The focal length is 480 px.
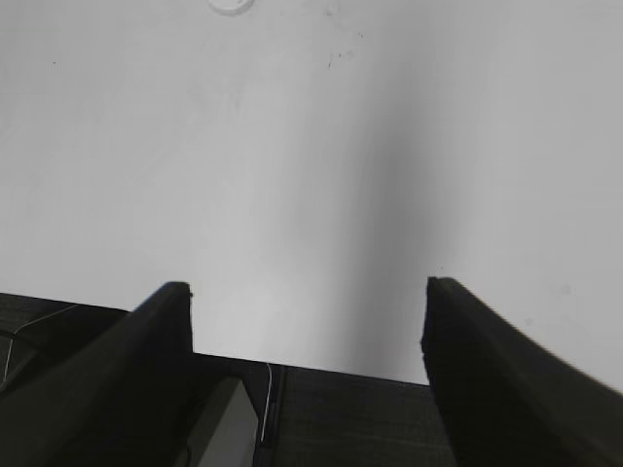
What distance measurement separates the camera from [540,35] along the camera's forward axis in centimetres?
35.1

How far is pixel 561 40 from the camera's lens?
35.1 centimetres

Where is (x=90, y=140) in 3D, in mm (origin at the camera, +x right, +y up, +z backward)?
(-166, 56, -357)

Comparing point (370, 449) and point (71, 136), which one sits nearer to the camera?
point (71, 136)

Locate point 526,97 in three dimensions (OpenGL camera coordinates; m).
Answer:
(0.155, 0.086, -0.351)

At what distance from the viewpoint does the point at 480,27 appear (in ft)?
1.155

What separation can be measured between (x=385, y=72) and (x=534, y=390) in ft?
1.020

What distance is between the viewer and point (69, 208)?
35.7 centimetres

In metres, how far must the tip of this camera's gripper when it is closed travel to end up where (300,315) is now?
0.236

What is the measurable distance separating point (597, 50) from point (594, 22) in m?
0.020

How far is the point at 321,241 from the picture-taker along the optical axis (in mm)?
353

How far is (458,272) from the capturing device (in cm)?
35.0

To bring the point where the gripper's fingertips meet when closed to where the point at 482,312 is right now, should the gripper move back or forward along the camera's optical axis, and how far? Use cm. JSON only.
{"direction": "back", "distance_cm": 2.3}

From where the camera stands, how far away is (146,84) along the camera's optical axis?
1.170 feet

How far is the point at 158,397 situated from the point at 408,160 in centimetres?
28.5

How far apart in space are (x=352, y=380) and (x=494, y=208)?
85.8cm

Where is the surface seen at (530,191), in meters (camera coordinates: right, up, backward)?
(0.158, 0.018, -0.350)

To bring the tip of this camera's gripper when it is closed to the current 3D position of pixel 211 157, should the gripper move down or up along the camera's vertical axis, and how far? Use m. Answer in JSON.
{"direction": "up", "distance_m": 0.069}

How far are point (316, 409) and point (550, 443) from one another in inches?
44.49

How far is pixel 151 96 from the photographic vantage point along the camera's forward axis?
1.170 feet

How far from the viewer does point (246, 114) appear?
355mm

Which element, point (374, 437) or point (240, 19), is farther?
point (374, 437)

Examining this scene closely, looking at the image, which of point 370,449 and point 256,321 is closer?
point 256,321

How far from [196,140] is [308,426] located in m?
0.936

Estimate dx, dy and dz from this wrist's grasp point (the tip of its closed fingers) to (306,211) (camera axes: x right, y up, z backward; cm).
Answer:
(-0.4, 2.9, -23.2)
